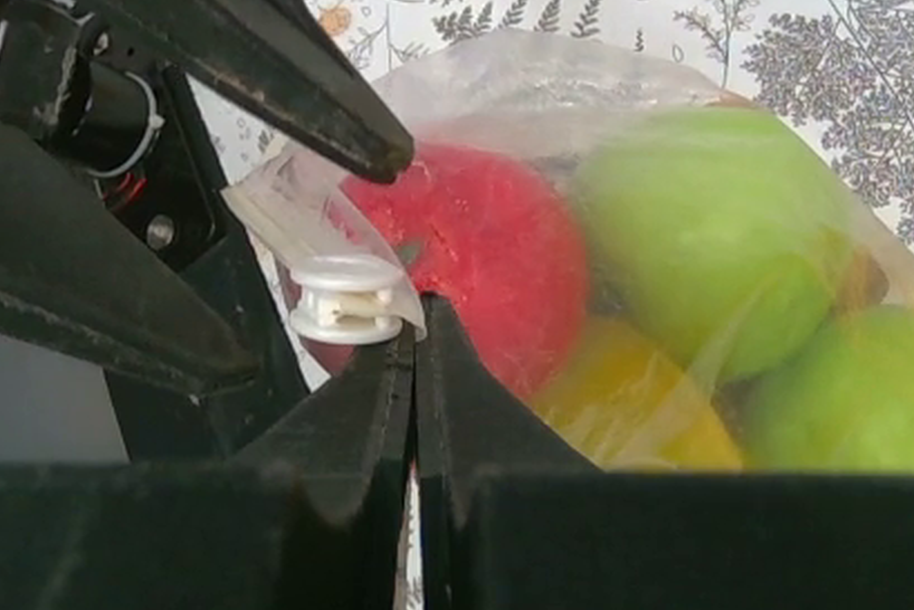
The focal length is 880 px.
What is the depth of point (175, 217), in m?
0.51
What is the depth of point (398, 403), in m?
0.10
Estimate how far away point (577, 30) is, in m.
0.42
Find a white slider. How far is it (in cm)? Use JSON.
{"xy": [347, 291], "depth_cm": 12.1}
